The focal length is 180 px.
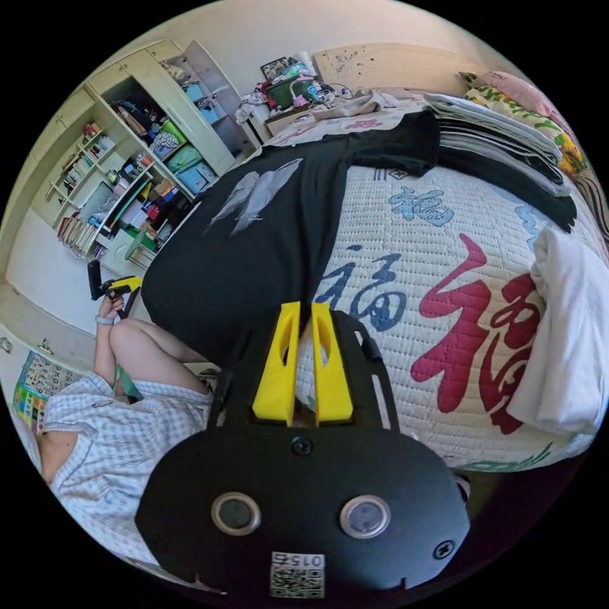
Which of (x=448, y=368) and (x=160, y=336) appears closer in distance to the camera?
(x=448, y=368)

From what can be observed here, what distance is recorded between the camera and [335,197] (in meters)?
0.23

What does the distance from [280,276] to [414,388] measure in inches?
7.39

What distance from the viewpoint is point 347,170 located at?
0.836 feet

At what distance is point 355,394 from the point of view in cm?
6.4

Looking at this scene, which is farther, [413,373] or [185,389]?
[185,389]

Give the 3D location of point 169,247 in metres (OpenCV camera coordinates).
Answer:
(-0.375, -0.168, 0.402)

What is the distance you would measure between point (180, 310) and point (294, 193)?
0.31 m

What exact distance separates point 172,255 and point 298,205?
1.160ft

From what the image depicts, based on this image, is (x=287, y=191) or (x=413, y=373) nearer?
(x=413, y=373)

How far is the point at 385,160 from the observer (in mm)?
217

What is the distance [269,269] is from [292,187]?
0.634ft

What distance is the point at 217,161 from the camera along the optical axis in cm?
163.5

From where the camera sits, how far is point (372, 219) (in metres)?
0.20

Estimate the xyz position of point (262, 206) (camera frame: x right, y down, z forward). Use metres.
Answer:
(-0.081, -0.199, 0.315)

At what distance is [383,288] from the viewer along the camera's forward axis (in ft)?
0.53

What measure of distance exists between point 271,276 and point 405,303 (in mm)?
161

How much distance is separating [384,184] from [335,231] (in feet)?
0.38

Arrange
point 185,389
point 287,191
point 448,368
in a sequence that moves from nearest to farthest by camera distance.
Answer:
1. point 448,368
2. point 287,191
3. point 185,389

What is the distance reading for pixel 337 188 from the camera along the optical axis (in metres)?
0.24

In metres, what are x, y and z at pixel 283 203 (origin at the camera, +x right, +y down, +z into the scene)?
(-0.036, -0.185, 0.287)

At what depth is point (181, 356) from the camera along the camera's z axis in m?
0.53

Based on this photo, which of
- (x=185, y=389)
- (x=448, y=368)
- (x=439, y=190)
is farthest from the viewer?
(x=185, y=389)
